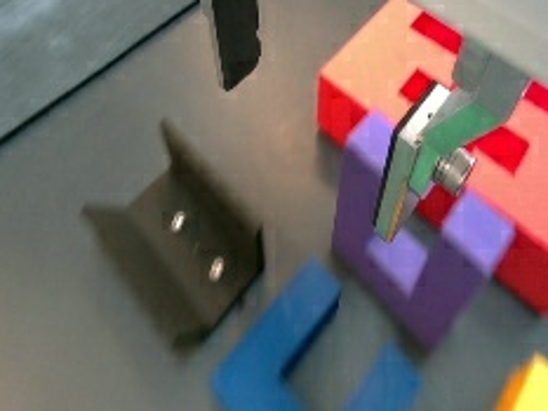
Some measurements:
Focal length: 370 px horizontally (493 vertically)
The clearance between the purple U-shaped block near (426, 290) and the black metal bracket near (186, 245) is 0.06 m.
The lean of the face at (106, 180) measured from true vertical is 90°.
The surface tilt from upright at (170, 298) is 38°.
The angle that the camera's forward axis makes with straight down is 35°.
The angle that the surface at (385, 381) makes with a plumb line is 89°.
